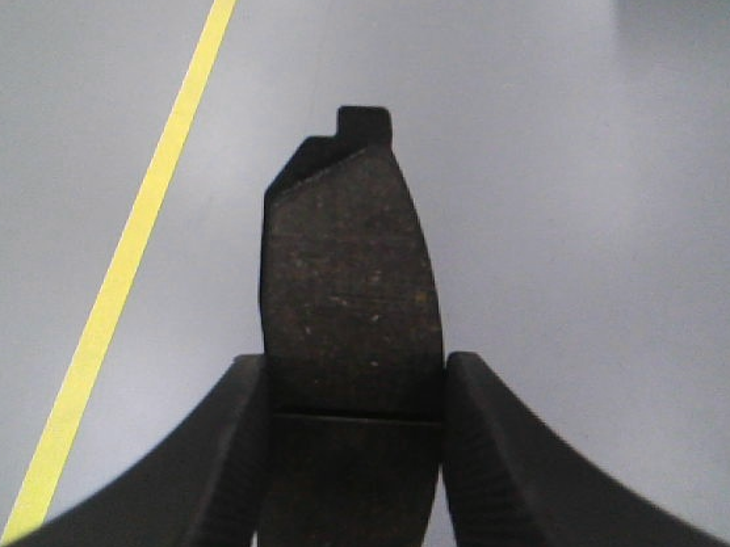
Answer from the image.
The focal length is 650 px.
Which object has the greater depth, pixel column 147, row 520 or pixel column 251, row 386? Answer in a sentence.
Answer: In this photo, of pixel column 147, row 520 and pixel column 251, row 386, the more distant one is pixel column 251, row 386.
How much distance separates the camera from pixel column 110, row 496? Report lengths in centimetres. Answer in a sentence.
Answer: The camera is separated from pixel column 110, row 496 by 7.5 cm.
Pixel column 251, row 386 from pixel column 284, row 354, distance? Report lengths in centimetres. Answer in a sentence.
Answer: Taking depth into account, pixel column 251, row 386 and pixel column 284, row 354 are 2.1 cm apart.
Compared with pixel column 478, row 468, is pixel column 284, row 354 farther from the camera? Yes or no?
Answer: Yes.
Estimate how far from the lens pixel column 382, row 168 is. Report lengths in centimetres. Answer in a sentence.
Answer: From the lens, pixel column 382, row 168 is about 11.8 cm away.
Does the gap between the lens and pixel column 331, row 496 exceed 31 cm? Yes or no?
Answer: No.
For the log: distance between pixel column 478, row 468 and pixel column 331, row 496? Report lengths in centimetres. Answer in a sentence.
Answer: The direct distance between pixel column 478, row 468 and pixel column 331, row 496 works out to 4.2 cm.
